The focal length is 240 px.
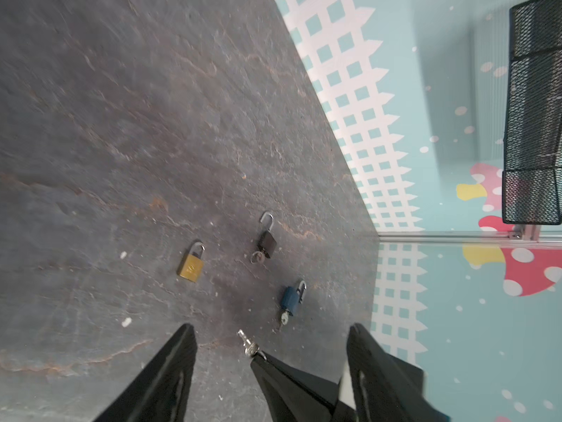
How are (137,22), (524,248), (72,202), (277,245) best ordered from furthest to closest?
(524,248) → (277,245) → (137,22) → (72,202)

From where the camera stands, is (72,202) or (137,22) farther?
(137,22)

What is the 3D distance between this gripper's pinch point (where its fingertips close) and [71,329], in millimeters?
196

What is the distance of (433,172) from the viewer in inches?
28.14

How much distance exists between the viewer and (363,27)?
48.7cm

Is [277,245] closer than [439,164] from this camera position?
Yes

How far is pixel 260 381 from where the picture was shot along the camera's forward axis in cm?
23.3

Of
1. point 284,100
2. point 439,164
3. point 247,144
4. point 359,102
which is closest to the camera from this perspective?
point 247,144

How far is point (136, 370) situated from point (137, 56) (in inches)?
11.80

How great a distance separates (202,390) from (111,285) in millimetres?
167

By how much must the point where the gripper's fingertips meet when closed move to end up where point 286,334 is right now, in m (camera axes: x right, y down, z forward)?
(0.013, 0.159, 0.335)

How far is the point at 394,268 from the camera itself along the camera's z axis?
0.943 m

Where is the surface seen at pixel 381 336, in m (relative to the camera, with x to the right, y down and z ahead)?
(0.340, 0.398, 0.835)

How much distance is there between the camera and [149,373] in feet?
0.223

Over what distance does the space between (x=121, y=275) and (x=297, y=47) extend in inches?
22.35

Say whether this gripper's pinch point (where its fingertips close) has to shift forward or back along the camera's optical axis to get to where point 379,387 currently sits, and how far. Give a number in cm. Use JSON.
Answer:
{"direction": "back", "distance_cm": 2.6}

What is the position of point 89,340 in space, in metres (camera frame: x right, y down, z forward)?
(-0.165, 0.104, 0.198)

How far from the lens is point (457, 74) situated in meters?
0.509

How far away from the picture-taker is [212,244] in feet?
1.008

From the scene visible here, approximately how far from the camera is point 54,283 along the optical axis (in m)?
0.181

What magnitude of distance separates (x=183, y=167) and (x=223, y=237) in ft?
0.339

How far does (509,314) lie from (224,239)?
0.857 metres

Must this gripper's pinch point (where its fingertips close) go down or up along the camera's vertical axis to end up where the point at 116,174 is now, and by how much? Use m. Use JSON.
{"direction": "up", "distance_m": 0.081}

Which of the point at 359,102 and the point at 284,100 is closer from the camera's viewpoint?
the point at 284,100

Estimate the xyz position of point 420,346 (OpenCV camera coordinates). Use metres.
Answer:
(0.431, 0.392, 0.766)

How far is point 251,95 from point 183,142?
0.533ft

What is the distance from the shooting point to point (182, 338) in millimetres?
81
